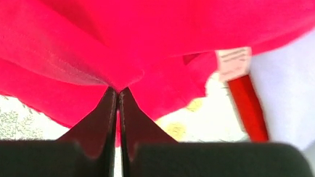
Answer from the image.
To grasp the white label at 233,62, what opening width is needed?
approximately 2.3 cm

